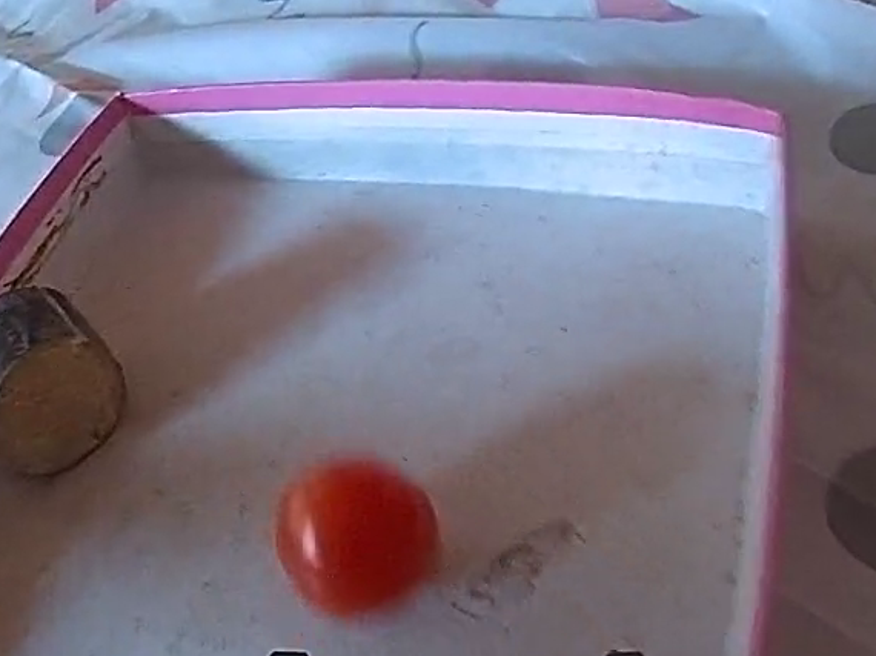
Does the photo show a small red tomato?
Answer: Yes.
Is a pink-rimmed tray in the frame?
Answer: Yes.
